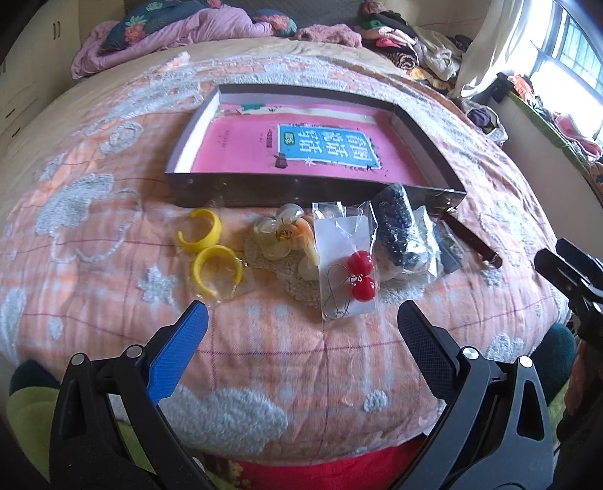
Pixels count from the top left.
Question: The red earring packet is less than 300 millimeters from camera, true? Answer yes or no.
Answer: yes

Question: Find the shallow box and give the pixel.
Answer: (313, 192)

Question: What's the distance between the spot at (475, 107) and the spot at (115, 222)? (in mm)
Answer: 1846 millimeters

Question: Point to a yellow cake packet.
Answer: yellow cake packet not found

